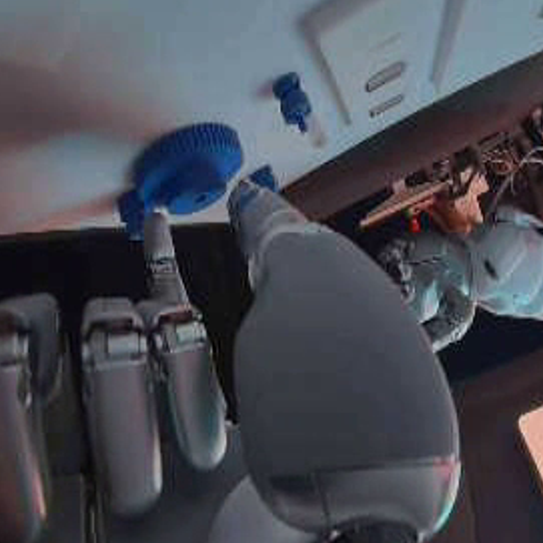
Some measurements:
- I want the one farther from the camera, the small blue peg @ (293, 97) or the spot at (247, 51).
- The small blue peg @ (293, 97)
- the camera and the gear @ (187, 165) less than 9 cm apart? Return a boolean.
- False
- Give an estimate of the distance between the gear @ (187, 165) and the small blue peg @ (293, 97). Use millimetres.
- ~56 mm
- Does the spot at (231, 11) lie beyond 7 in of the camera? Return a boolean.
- False
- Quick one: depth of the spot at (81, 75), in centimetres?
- ~6.1 cm
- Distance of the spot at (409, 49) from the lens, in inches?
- ~4.3 in
